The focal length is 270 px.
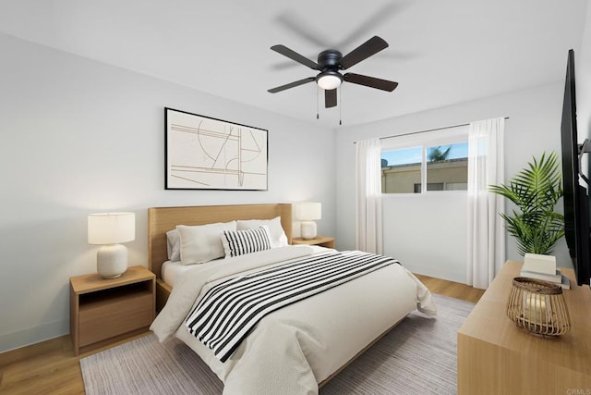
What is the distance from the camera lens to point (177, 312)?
1959 millimetres

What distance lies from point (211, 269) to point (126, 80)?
6.96 feet

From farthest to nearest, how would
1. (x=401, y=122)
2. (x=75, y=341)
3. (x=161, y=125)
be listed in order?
(x=401, y=122) → (x=161, y=125) → (x=75, y=341)

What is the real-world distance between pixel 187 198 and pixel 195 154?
0.52 m

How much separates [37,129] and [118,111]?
0.65 meters

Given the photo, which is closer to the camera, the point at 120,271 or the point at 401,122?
the point at 120,271

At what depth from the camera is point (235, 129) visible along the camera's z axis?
3.57m

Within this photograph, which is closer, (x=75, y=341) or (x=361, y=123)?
(x=75, y=341)

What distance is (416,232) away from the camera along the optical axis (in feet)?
13.5

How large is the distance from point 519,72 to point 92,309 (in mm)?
4532

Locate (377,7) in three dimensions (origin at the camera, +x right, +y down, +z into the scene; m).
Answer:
(0.55, -1.28, 1.81)

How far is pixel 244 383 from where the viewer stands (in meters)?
1.32

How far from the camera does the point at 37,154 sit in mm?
2262

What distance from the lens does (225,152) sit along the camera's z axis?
3463mm

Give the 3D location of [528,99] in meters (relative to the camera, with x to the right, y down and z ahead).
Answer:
(2.75, -1.15, 3.15)

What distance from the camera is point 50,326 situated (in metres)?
2.34

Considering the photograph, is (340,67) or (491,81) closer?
(340,67)

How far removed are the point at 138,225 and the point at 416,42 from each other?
10.3ft

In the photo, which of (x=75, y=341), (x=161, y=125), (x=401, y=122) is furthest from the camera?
(x=401, y=122)

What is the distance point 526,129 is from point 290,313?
3.54m

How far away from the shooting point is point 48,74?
2307mm

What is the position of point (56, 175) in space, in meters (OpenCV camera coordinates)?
(-2.09, -0.19, 2.35)

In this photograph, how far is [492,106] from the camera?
134 inches
